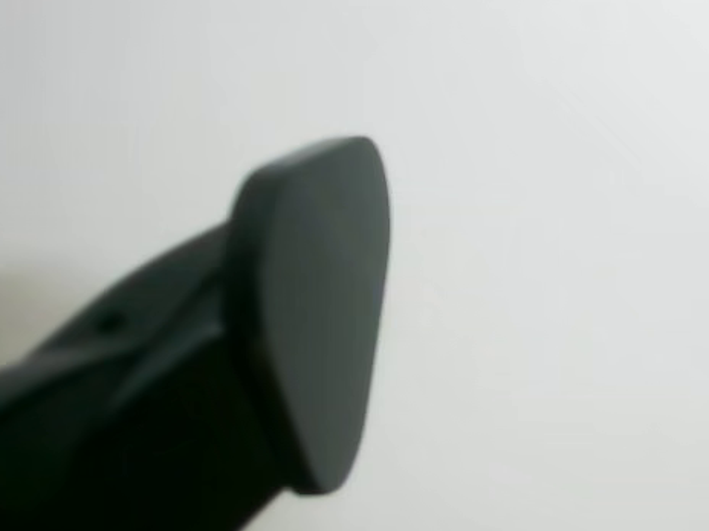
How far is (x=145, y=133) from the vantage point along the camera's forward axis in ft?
0.937

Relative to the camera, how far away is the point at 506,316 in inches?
9.11

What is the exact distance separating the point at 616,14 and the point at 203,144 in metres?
0.132

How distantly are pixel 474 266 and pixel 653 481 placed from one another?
0.253ft

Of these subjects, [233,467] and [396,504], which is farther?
[396,504]

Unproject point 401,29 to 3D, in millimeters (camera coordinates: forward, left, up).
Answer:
(244, -14, 68)

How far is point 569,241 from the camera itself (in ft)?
0.728

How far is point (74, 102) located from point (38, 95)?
0.014 meters

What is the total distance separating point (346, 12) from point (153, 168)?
78mm

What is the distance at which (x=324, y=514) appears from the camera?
261 mm

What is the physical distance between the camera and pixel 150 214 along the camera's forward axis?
285 mm

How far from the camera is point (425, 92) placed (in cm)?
24.1

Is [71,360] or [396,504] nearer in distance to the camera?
[71,360]

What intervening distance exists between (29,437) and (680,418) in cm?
17.7

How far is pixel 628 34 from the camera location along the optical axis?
212 mm

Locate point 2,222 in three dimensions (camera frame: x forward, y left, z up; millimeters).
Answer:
(312, 107, 15)

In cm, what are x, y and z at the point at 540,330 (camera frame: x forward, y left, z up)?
(22.7, -5.1, -1.8)

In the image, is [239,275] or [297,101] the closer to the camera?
[239,275]

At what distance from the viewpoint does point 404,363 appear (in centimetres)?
24.7

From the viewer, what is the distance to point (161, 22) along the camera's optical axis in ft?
0.927

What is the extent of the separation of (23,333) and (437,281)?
5.61 inches
